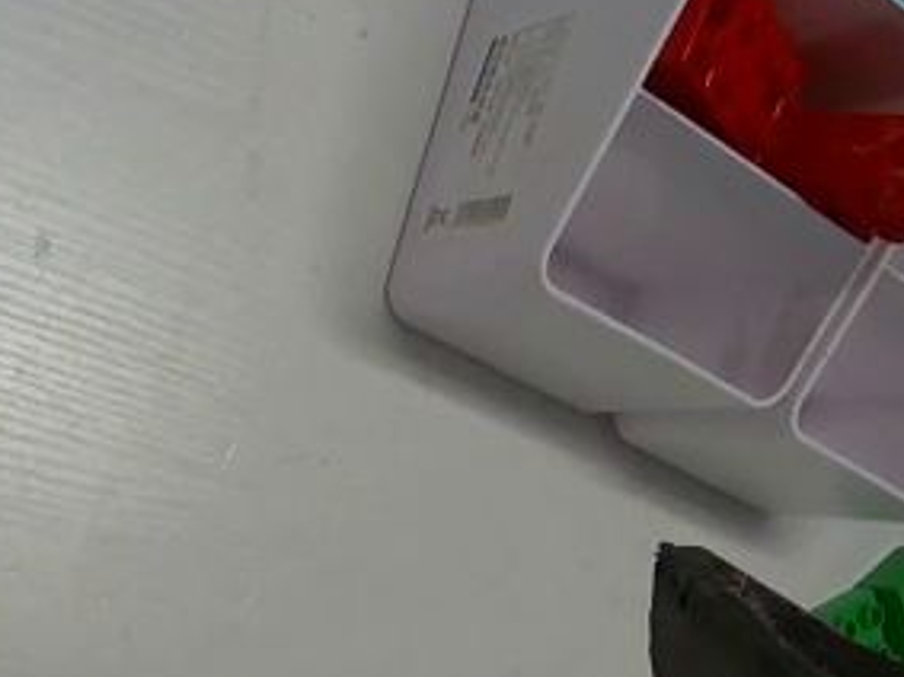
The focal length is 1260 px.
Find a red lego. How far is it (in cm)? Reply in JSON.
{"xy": [726, 68], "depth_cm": 30.8}
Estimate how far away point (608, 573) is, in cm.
41.3
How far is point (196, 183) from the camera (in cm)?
34.0
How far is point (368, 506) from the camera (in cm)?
36.4
